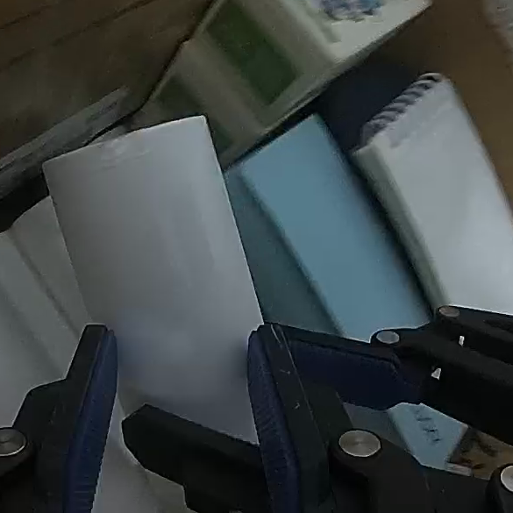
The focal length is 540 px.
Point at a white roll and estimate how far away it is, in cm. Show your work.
Pixel: (149, 231)
Opposite edges: (90, 316), (248, 269)
Size in the image = sqrt((248 - 90)**2 + (316 - 269)**2) = 165 px
Actual size ~ 4.0 cm
Depth = focal length * actual size / size in the image = 540 * 4.0 / 165 = 13.1 cm
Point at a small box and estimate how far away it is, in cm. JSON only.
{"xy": [300, 10], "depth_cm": 16.3}
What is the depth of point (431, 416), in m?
0.203
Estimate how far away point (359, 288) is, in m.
0.198
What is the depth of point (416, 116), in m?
0.201
